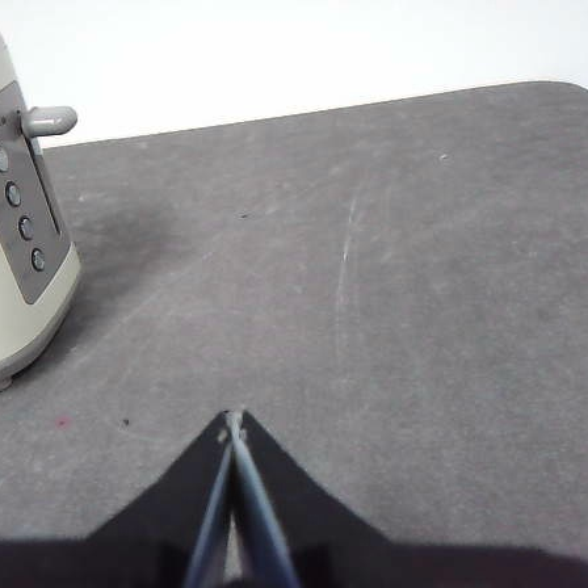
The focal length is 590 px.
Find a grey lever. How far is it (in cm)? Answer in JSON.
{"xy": [49, 121], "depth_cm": 34.3}
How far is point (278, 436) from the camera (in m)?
0.297
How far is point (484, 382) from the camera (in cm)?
30.6
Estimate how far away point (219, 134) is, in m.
0.725
